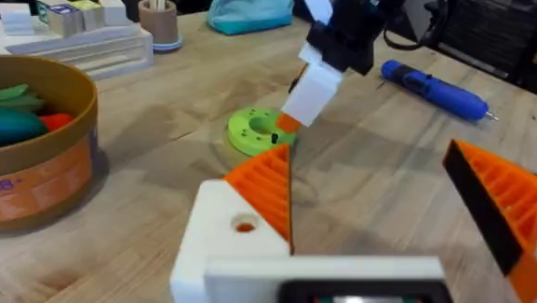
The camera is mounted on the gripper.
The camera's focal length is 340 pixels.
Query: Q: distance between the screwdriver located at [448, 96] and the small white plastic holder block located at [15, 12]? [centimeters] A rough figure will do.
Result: 65 cm
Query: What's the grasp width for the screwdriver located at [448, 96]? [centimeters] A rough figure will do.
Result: 4 cm
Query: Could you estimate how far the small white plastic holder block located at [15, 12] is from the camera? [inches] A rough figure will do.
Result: 16 in
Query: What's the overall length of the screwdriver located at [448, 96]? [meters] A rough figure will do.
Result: 0.24 m
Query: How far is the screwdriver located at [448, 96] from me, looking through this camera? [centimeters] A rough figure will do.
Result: 61 cm
